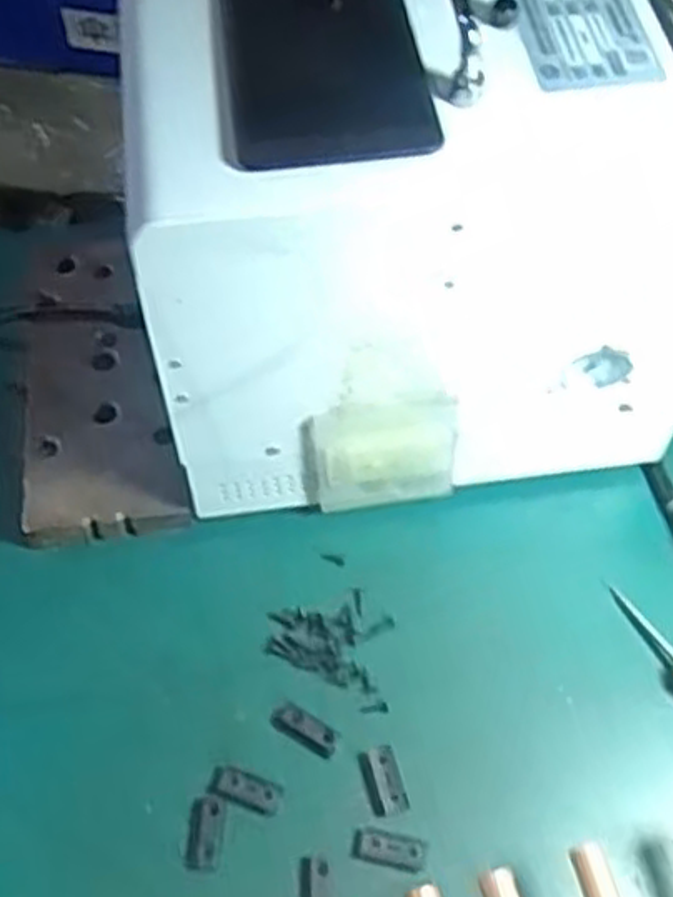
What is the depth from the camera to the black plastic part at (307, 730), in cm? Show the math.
Opposite edges: (274, 709), (336, 747)
Real size across the view ≈ 4.0 cm
Apparent size = √((336 - 274)² + (747 - 709)²) = 73 px
Focal length ≈ 1050 px
Distance from the camera = focal length × real size / apparent size = 1050 × 4.0 / 73 = 57.5 cm
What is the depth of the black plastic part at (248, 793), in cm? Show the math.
Opposite edges: (211, 776), (279, 804)
Real size across the view ≈ 3.9 cm
Apparent size = √((279 - 211)² + (804 - 776)²) = 74 px
Distance from the camera = focal length × real size / apparent size = 1050 × 3.9 / 74 = 55.3 cm
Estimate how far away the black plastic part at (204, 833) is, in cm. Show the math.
Opposite edges: (210, 794), (200, 871)
Real size across the view ≈ 4.1 cm
Apparent size = √((210 - 200)² + (871 - 794)²) = 78 px
Distance from the camera = focal length × real size / apparent size = 1050 × 4.1 / 78 = 55.2 cm
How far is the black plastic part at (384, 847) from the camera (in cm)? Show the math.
Opposite edges: (352, 840), (426, 858)
Real size across the view ≈ 3.9 cm
Apparent size = √((426 - 352)² + (858 - 840)²) = 76 px
Distance from the camera = focal length × real size / apparent size = 1050 × 3.9 / 76 = 53.9 cm
